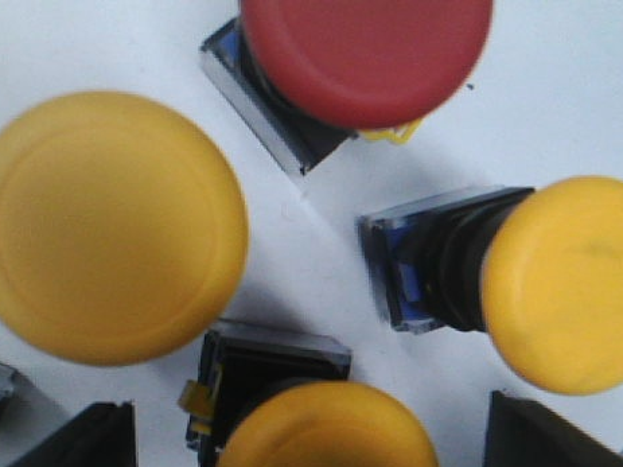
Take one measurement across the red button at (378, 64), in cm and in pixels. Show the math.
Physical size ≈ 3.3 cm
Endpoints: (260, 64), (474, 64)
Size in pixels = 474 - 260 = 214 px
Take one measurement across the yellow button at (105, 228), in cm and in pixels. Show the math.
Physical size ≈ 3.8 cm
Endpoints: (105, 92), (105, 364)
Size in pixels = 364 - 92 = 272 px
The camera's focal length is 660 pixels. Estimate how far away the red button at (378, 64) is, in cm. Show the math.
Depth = focal length * physical size / size in pixels = 660 * 3.3 / 214 = 10.2 cm
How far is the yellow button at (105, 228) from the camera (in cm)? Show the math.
Depth = focal length * physical size / size in pixels = 660 * 3.8 / 272 = 9.2 cm
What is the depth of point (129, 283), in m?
0.092
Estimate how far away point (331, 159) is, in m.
0.174
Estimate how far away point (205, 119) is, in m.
0.165
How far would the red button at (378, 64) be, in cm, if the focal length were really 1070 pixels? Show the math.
Depth = focal length * physical size / size in pixels = 1070 * 3.3 / 214 = 16.5 cm
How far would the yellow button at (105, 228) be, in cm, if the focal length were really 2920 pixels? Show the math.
Depth = focal length * physical size / size in pixels = 2920 * 3.8 / 272 = 40.8 cm
